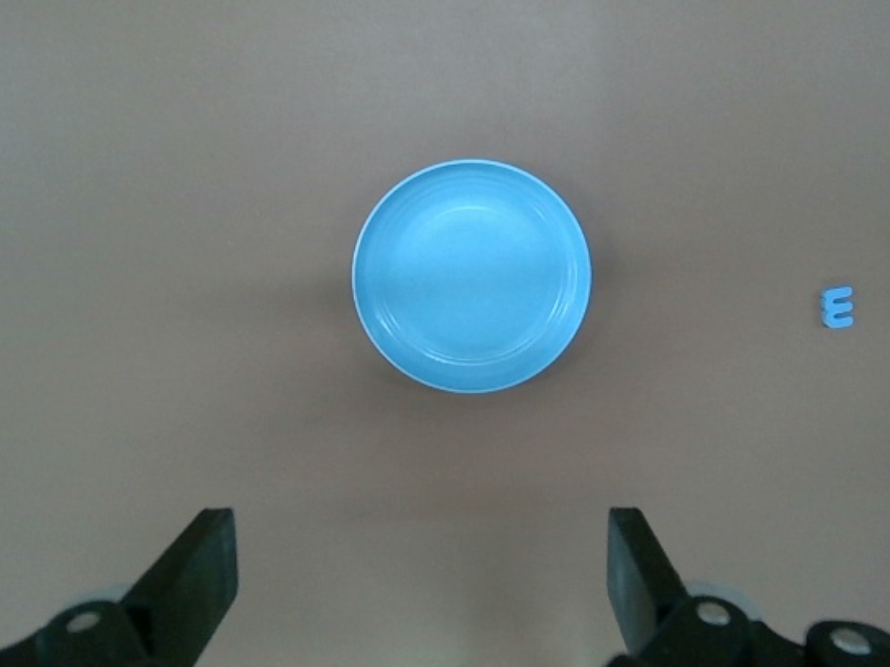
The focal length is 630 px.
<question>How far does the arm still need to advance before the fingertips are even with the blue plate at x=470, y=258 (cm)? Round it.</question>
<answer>38</answer>
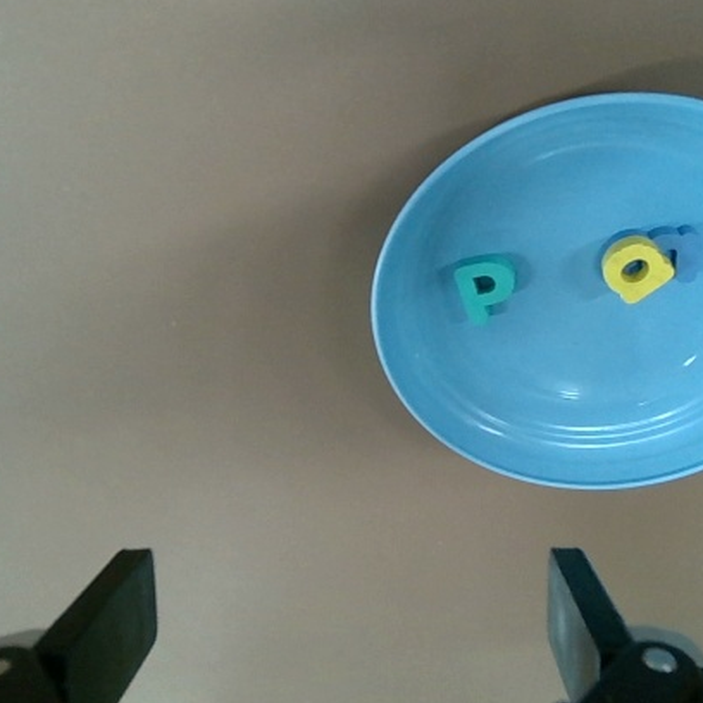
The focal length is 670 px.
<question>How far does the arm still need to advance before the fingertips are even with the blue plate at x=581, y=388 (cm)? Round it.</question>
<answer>16</answer>
